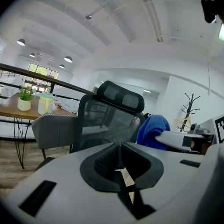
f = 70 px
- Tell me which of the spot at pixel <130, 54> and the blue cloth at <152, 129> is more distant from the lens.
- the spot at pixel <130, 54>
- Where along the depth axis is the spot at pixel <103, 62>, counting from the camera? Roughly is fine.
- 2.6m
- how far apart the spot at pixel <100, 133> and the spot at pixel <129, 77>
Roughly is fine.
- 4.0m
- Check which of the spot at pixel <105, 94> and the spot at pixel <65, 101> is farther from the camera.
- the spot at pixel <65, 101>
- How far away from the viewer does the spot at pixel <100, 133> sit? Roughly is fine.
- 0.5m
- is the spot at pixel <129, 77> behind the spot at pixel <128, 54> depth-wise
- yes
